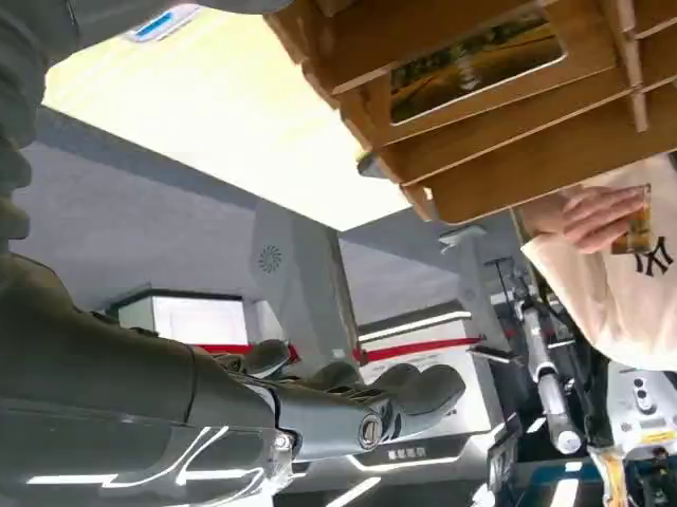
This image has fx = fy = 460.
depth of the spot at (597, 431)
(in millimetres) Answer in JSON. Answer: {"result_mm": 1773}
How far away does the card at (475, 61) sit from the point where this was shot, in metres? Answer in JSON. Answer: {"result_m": 0.147}
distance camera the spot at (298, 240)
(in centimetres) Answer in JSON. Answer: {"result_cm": 153.1}
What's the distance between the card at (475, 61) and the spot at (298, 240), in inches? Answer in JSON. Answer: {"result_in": 54.9}
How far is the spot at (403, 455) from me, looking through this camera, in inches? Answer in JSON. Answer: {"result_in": 296.3}
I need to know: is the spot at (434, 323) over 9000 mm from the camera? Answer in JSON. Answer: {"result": false}
